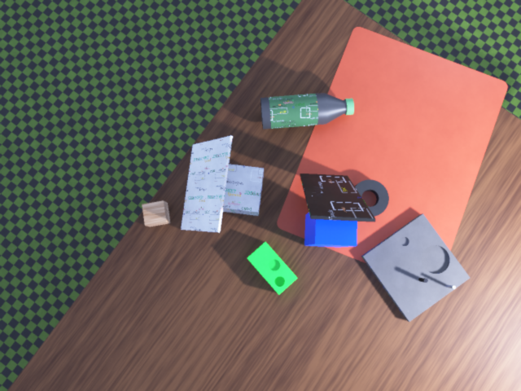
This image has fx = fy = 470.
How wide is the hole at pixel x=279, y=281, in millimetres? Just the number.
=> 18
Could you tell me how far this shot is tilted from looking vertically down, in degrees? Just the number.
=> 7
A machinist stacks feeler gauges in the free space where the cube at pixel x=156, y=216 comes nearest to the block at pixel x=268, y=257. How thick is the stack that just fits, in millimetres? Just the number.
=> 158
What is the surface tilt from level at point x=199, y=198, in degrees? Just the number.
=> 54
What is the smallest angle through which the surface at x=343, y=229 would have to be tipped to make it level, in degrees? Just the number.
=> 0
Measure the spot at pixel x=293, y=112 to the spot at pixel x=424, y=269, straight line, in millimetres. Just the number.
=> 371
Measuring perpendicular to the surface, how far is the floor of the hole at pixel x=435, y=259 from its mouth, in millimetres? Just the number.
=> 6
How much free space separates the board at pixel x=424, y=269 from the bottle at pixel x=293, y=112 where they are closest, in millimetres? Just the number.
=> 224
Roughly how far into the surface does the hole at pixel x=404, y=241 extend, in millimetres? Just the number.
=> 3
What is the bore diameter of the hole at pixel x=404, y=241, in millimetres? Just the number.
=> 17
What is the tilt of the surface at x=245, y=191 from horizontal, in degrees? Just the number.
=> 0
